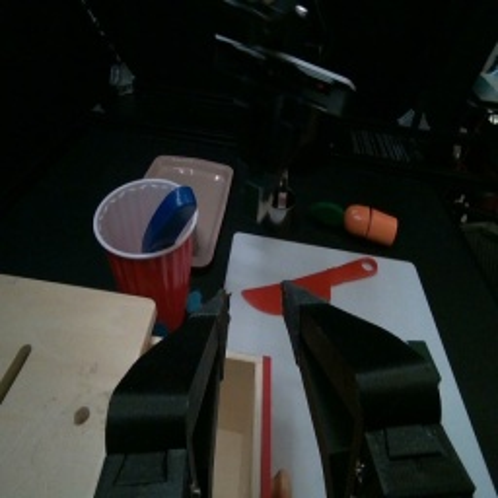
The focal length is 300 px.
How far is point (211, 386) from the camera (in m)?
0.112
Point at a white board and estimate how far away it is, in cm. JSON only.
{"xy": [360, 306], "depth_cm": 35.4}
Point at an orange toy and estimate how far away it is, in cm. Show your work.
Location: (370, 222)
Edges: (346, 214), (396, 234)
Size in the image = √((396 - 346)² + (234 - 214)²) = 54 px
Actual size ≈ 6.9 cm
Depth = focal length · actual size / size in the image = 300 · 6.9 / 54 = 38.3 cm
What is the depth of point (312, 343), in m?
0.105
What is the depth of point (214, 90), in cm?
68.8
